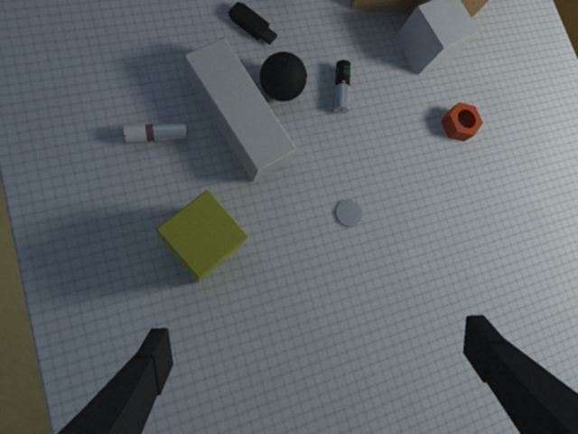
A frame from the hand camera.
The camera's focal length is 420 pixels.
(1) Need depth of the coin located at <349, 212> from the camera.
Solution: The camera is 38.3cm from the coin located at <349, 212>.
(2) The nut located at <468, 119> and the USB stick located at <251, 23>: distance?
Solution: 23.7cm or so.
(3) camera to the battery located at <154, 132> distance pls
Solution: Roughly 34.7cm from the viewpoint.
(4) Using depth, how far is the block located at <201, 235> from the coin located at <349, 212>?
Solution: 14.7cm or so.
